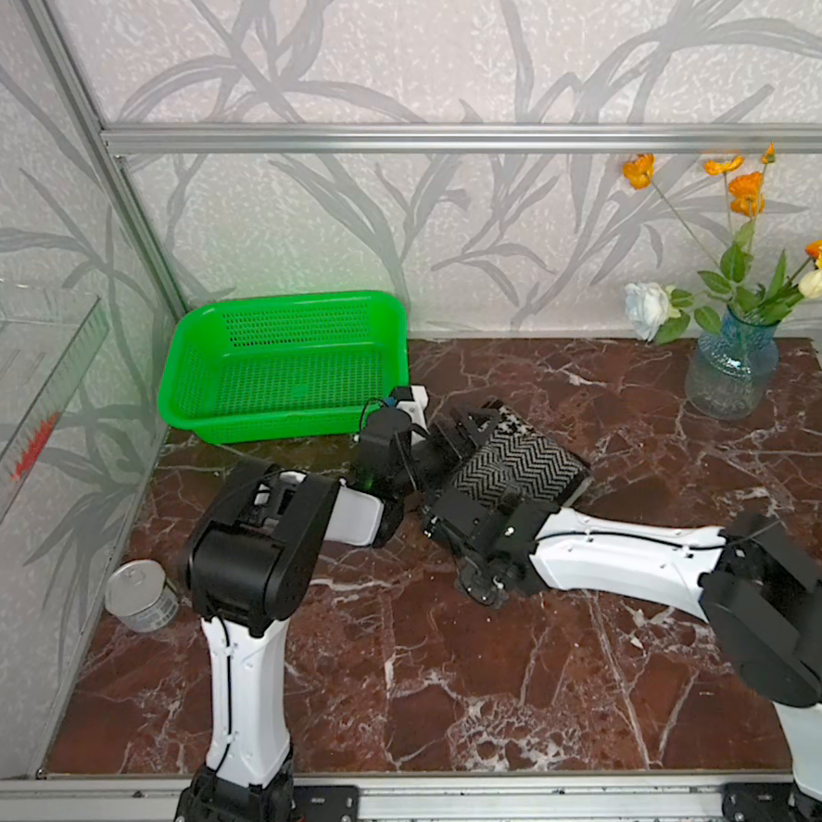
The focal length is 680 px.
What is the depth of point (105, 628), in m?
0.896
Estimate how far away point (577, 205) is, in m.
1.078
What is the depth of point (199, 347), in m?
1.142
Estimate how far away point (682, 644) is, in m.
0.881
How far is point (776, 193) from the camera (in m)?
1.062
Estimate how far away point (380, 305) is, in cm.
118.2
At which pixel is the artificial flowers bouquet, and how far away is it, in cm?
(754, 284), 97.9 cm
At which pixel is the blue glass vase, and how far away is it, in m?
(730, 369), 1.032 m
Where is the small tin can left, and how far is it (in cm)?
(129, 596), 86.7 cm
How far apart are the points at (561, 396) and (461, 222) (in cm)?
33.0
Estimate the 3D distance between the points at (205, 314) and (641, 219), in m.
0.742
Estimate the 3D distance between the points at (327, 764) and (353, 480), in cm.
32.9
